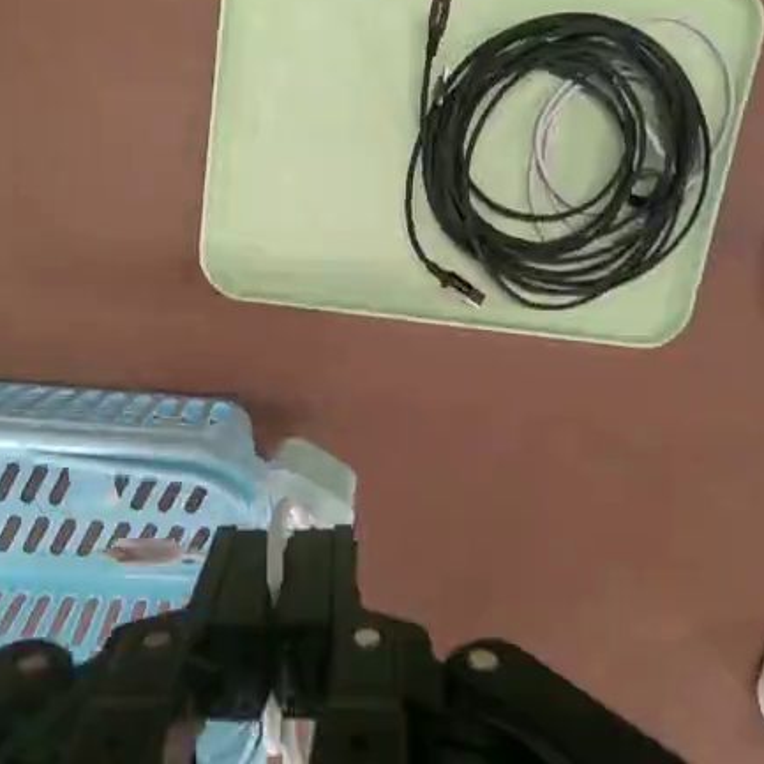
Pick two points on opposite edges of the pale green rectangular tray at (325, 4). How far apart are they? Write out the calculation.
Actual size ≈ 38.0 cm
Edges: (213, 98), (730, 159)
Size in the image = √((730 - 213)² + (159 - 98)²) = 521 px
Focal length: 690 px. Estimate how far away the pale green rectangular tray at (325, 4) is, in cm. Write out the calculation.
Distance from the camera = focal length × actual size / size in the image = 690 × 38.0 / 521 = 50.3 cm
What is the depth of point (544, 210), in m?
0.507
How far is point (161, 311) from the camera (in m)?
0.514
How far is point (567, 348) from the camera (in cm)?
53.5
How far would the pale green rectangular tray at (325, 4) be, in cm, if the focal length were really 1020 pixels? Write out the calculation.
Distance from the camera = focal length × actual size / size in the image = 1020 × 38.0 / 521 = 74.4 cm
